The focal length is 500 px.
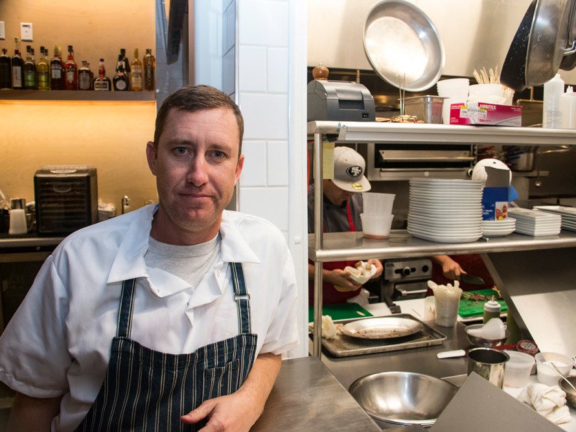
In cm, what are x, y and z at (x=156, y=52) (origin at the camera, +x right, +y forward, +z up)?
(-91, 348, 113)

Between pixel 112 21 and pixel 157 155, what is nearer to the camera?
pixel 157 155

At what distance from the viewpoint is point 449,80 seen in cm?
217

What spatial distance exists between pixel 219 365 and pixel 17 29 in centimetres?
398

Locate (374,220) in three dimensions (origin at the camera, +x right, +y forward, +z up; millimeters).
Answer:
(372, 2135, -19)

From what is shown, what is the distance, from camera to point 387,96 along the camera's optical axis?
4114 millimetres

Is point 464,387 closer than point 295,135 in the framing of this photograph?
Yes

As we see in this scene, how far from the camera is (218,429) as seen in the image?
3.80 feet

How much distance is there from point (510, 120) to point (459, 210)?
1.46 ft

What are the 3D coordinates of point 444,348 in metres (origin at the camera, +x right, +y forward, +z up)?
(0.72, 2.28, -0.61)

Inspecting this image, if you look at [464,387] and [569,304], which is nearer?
[464,387]

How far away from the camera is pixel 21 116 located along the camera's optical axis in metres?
4.21

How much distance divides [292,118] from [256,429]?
102 centimetres

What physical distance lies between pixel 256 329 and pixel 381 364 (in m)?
0.91

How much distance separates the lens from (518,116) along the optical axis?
2.08 m

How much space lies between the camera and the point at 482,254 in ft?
8.23

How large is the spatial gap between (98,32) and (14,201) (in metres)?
1.59

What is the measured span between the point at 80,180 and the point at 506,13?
3.10m

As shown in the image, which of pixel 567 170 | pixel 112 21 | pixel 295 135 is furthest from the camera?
pixel 567 170

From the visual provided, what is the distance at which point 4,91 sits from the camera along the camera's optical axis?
3.74m

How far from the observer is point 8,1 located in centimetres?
415

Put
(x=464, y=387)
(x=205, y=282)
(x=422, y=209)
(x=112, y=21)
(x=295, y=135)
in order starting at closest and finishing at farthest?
(x=464, y=387), (x=205, y=282), (x=295, y=135), (x=422, y=209), (x=112, y=21)

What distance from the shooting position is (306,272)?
1.85 meters
